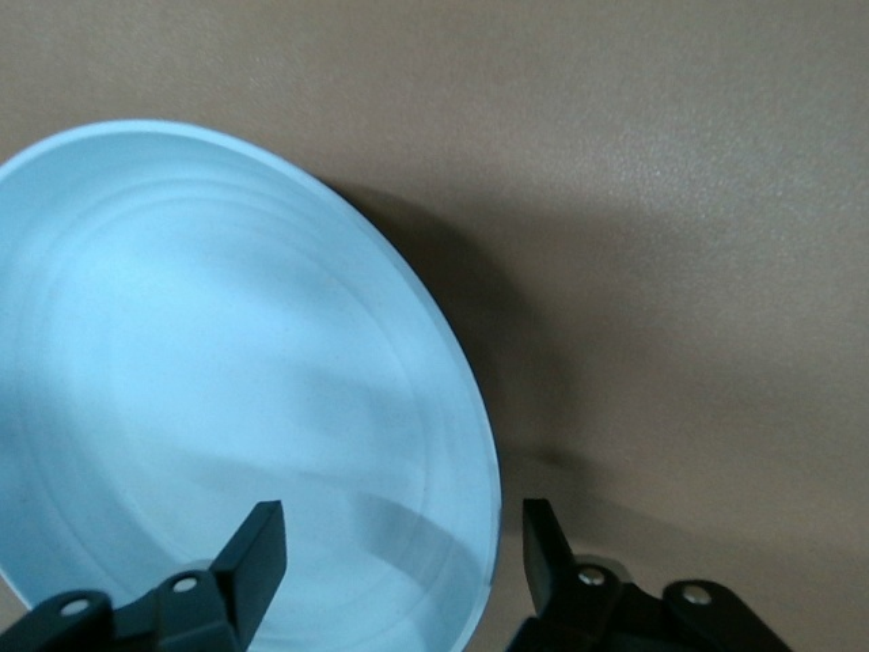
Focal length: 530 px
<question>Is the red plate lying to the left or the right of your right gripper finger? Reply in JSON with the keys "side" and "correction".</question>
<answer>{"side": "left", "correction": "The plate is light blue, not red."}</answer>
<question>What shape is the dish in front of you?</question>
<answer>Round</answer>
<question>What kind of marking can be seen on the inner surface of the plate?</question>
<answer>Faint concentric rings</answer>
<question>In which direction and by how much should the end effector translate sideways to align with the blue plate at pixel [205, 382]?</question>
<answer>7.0 cm to the left.</answer>
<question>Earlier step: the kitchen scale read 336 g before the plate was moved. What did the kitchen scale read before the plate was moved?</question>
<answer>336 g</answer>
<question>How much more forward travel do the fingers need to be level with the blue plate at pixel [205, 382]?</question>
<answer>About 2.4 cm.</answer>
